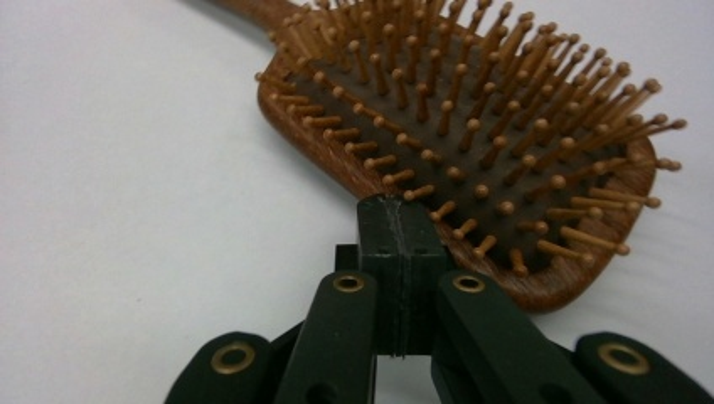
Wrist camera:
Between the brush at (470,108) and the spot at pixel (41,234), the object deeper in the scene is the spot at pixel (41,234).
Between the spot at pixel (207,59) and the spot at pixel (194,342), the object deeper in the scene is the spot at pixel (207,59).
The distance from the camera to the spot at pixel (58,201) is 5.1 inches.
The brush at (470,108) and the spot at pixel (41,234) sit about 5.7 inches from each other.
